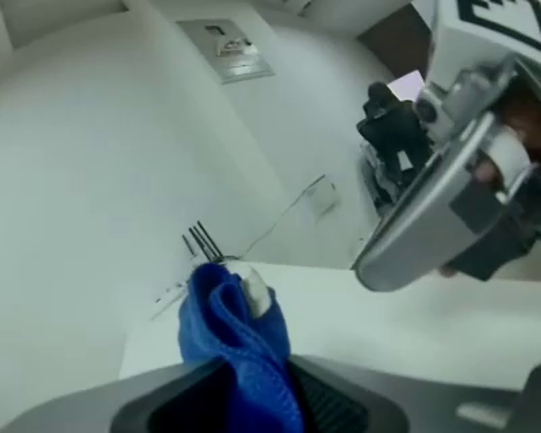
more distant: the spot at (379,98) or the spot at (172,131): spot at (379,98)
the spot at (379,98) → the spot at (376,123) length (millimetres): 234
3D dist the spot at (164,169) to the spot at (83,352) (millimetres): 1002
